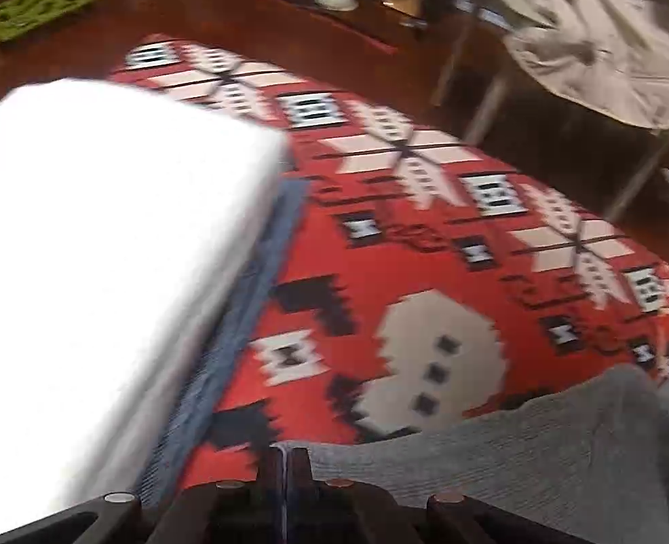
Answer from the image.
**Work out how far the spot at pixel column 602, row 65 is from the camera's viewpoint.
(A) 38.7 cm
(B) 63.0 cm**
(B)

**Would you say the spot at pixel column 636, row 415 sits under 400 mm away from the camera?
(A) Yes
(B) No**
(A)

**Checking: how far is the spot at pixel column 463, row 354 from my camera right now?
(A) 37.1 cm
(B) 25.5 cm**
(B)

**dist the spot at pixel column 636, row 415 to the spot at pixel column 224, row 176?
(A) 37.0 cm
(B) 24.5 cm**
(B)

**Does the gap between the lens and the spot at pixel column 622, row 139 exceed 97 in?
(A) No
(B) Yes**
(A)

